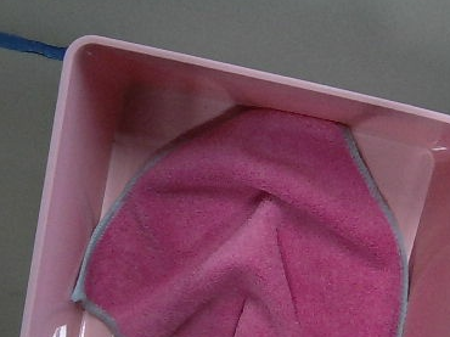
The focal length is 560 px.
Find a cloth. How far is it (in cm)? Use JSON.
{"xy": [252, 260], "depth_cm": 37.0}
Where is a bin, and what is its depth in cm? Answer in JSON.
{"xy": [58, 310], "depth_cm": 35.1}
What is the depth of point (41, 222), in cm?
29.4
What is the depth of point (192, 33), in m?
0.38
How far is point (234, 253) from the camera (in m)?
0.37
